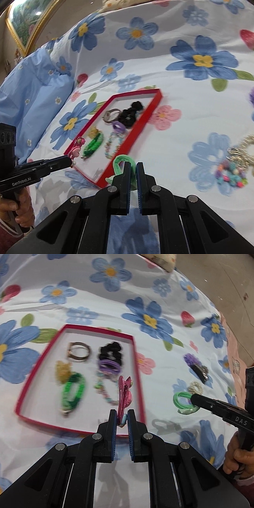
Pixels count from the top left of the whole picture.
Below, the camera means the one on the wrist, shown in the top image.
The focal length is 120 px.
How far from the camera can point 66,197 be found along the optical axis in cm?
19.5

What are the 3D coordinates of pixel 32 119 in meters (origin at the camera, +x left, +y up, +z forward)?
(0.574, 0.055, 0.565)

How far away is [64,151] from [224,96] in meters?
0.502

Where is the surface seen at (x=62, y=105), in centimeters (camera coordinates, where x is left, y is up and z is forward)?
(41.0, 14.3, 68.2)

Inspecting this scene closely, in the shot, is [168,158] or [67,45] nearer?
[168,158]

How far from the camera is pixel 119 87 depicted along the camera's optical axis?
49.7 cm

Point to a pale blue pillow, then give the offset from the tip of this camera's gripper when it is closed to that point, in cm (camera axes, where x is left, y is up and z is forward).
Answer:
[32, 94], offset (71.2, 30.0, 53.9)

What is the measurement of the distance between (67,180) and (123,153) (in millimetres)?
152

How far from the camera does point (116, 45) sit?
1.538 ft

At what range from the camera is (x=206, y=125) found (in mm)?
199

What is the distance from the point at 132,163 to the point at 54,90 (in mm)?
752

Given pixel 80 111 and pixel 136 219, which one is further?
pixel 80 111

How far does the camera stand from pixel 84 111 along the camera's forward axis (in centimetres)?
49.7

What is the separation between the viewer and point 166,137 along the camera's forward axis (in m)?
0.230

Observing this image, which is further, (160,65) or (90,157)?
(160,65)

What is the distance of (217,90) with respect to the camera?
0.233 metres

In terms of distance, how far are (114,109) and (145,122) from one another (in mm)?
151

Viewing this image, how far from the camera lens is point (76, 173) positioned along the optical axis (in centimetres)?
28.0

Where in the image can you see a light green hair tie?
[117, 161]

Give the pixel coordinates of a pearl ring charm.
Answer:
(252, 148)
